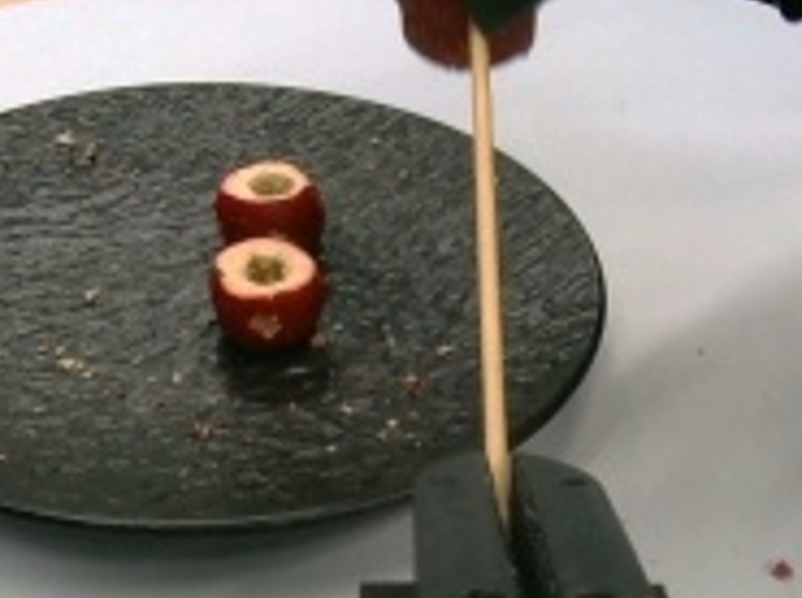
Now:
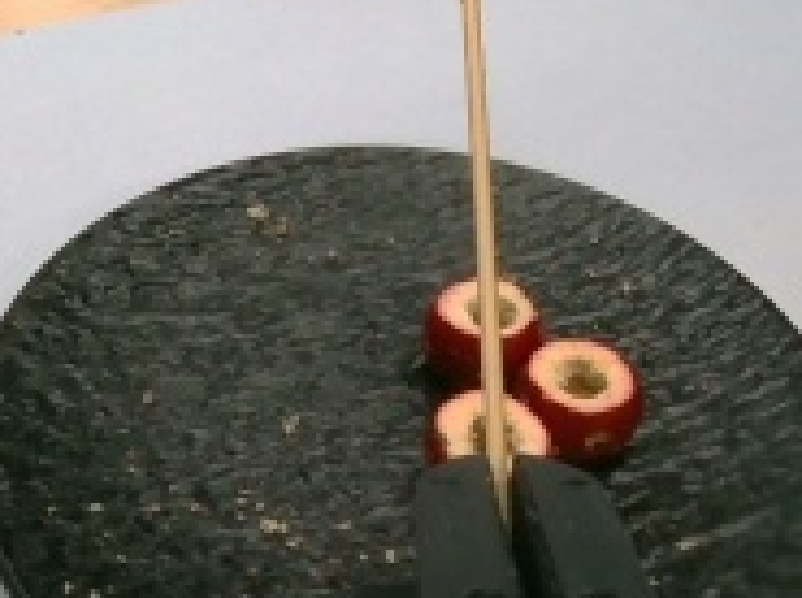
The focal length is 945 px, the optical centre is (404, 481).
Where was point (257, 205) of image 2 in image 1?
[65, 132]
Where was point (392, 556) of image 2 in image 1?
[179, 379]
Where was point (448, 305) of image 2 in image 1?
[232, 184]
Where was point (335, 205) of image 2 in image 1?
[138, 128]
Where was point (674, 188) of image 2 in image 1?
[465, 111]
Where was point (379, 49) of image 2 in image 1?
[196, 27]
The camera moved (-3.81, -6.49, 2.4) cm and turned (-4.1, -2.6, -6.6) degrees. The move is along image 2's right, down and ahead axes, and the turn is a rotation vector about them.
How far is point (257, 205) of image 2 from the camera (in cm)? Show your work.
In image 1: (65, 132)
Lens distortion: small
Without the rotation = (65, 132) rotated by (4.1, 2.6, 6.6) degrees = (150, 23)
Disparity in y = 23 - 205 = -182 px
Pixels from centre = 23 - 481 = -458 px
Depth = (focal length * move down - pixels from centre * move ahead) / disparity = (945 * (-6.49) - (-458) * 2.4) / (-182) = (-6133.05 - (-1099.2)) / (-182) = -5033.85 / (-182) = 27.7 cm
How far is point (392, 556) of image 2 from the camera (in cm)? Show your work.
In image 1: (179, 379)
Lens distortion: small
Without the rotation = (179, 379) rotated by (4.1, 2.6, 6.6) degrees = (239, 288)
Disparity in y = 288 - 556 = -268 px
Pixels from centre = 288 - 481 = -193 px
Depth = (focal length * move down - pixels from centre * move ahead) / disparity = (945 * (-6.49) - (-193) * 2.4) / (-268) = (-6133.05 - (-463.2)) / (-268) = -5669.85 / (-268) = 21.2 cm
